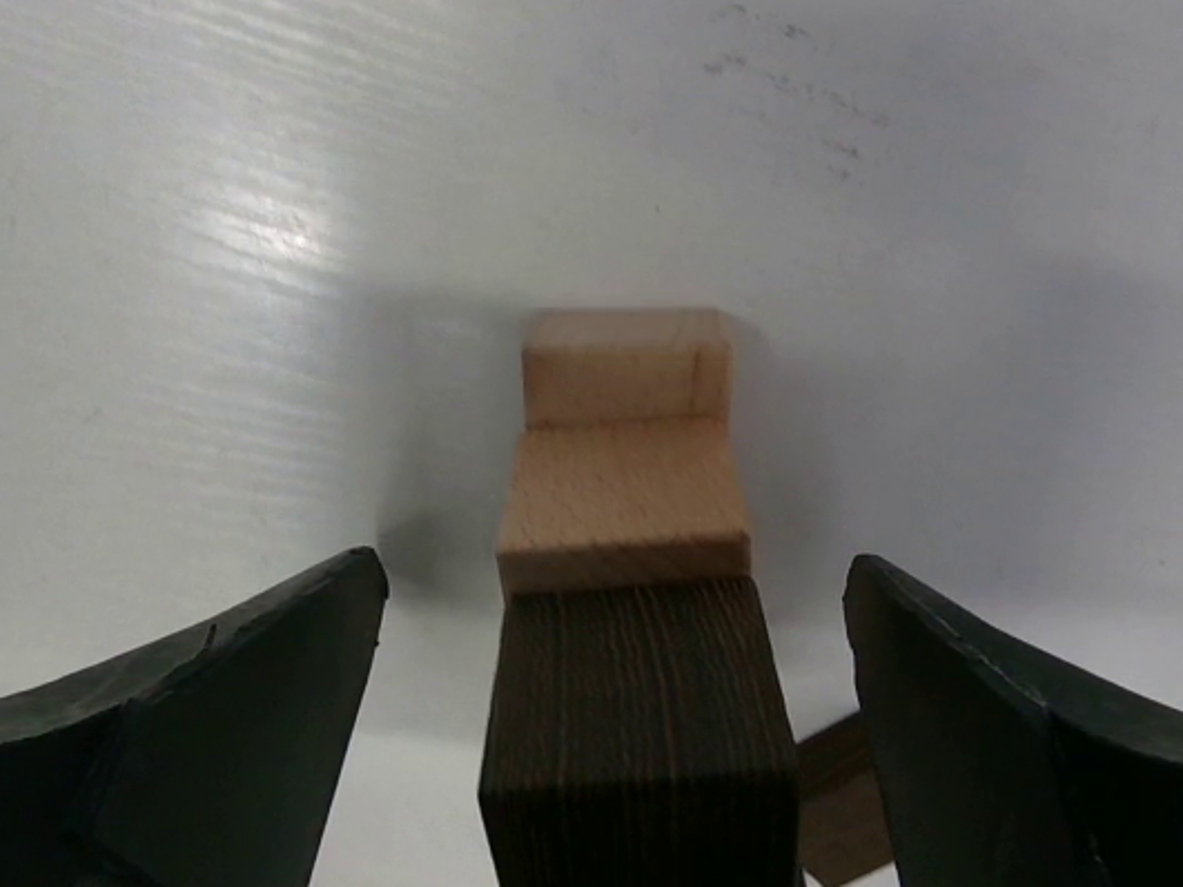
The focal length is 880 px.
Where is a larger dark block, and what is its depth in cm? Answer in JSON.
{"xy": [640, 758], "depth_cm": 8.1}
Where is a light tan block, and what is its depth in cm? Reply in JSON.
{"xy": [616, 502], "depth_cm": 10.8}
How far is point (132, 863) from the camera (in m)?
0.08
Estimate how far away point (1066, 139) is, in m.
0.12
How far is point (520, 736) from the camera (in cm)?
8.4
